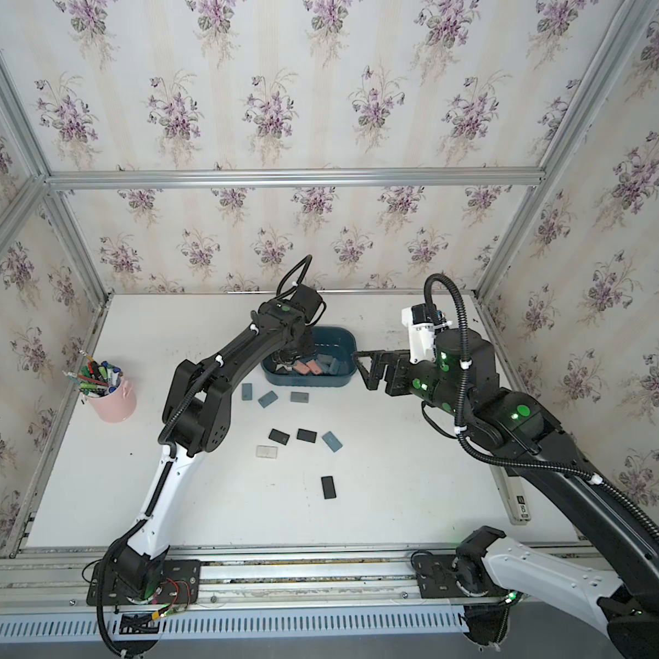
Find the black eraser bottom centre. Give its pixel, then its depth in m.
(328, 487), 0.851 m
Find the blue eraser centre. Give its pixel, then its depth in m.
(335, 445), 0.911 m
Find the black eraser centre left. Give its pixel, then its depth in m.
(276, 435), 0.927 m
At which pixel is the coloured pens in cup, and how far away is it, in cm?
(96, 379), 90.6 cm
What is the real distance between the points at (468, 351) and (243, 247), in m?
0.778
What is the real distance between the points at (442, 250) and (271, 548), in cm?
90.2
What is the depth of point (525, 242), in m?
1.077
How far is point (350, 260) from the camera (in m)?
1.194
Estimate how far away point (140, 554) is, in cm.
63.3
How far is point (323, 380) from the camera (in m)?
1.027
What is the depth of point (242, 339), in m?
0.671
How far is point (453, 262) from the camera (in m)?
1.191
